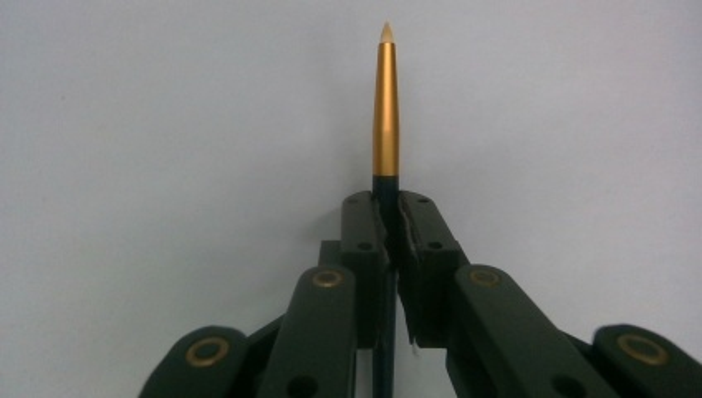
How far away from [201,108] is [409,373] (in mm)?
110

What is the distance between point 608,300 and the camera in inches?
5.62

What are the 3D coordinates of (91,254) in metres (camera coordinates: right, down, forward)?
(-0.079, 0.017, 0.108)

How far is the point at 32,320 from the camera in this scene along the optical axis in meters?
0.106

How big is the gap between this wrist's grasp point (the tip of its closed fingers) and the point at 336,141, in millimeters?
31

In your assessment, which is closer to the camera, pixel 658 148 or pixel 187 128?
pixel 187 128

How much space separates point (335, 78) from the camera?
12.0 centimetres

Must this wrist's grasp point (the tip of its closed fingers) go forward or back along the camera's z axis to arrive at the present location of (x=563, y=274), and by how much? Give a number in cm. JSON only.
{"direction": "forward", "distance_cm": 2.5}

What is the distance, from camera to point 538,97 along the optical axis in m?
0.134

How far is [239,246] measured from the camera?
116 mm

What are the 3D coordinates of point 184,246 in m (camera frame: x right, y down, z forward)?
(-0.053, 0.015, 0.113)

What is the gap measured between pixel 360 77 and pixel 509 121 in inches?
2.27

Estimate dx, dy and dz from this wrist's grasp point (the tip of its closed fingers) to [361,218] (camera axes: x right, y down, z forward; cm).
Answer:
(-0.7, -0.3, -2.8)

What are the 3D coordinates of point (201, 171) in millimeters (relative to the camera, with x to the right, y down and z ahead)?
(-47, -9, 113)

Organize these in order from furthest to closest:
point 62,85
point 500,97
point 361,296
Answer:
point 500,97 → point 62,85 → point 361,296

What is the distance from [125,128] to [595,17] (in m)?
0.172

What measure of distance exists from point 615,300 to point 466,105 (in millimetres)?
100

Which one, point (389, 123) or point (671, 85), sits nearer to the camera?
point (389, 123)

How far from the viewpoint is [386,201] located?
0.093m

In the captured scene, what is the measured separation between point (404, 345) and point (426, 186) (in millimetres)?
54

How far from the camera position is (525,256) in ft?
0.444

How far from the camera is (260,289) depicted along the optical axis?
0.118m

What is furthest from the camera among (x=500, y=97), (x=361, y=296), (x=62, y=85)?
(x=500, y=97)

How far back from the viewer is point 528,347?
52 millimetres

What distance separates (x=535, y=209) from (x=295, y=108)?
96 millimetres

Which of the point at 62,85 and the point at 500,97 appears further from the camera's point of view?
the point at 500,97

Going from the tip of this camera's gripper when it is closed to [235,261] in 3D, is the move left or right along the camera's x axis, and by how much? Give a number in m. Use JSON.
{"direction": "left", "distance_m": 0.047}
